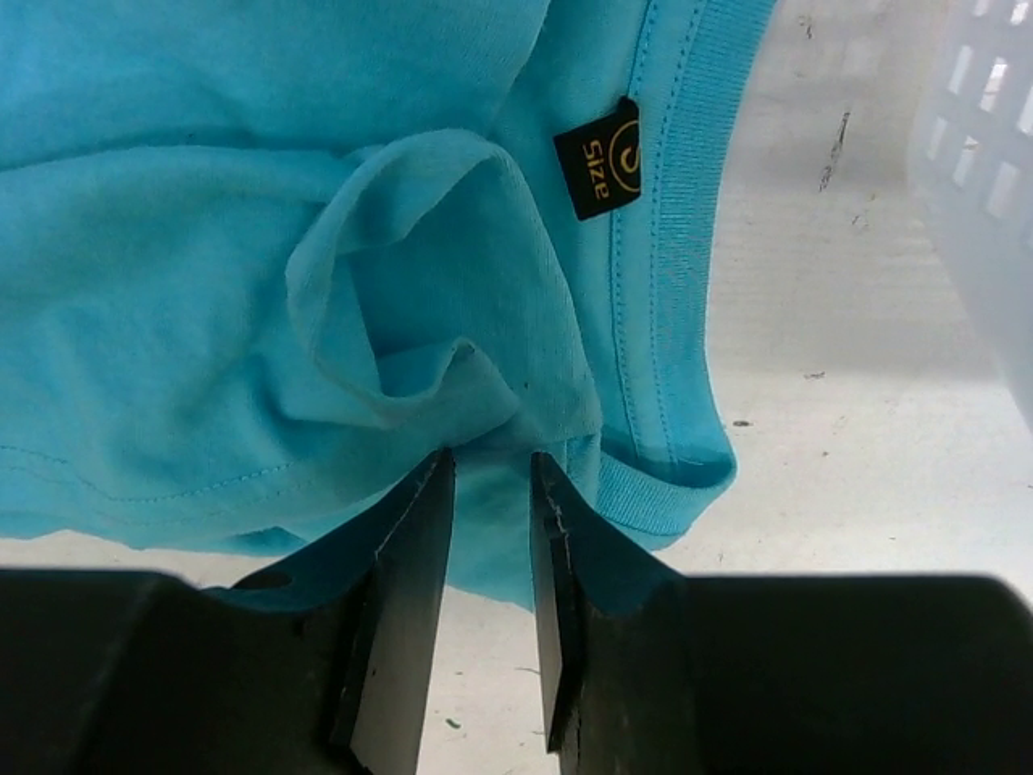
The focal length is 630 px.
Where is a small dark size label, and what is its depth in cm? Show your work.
Pixel: (601, 154)
Opposite edges: (594, 121), (620, 205)
Apparent span = sqrt((620 - 594)**2 + (205 - 121)**2) = 88 px
Actual span ~ 1.5 cm
Distance from the camera = focal length * actual span / apparent span = 630 * 1.5 / 88 = 10.7 cm
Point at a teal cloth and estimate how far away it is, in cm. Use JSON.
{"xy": [299, 262], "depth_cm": 10.1}
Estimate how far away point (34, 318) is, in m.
0.111
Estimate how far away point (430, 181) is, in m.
0.102
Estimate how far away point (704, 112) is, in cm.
11.8
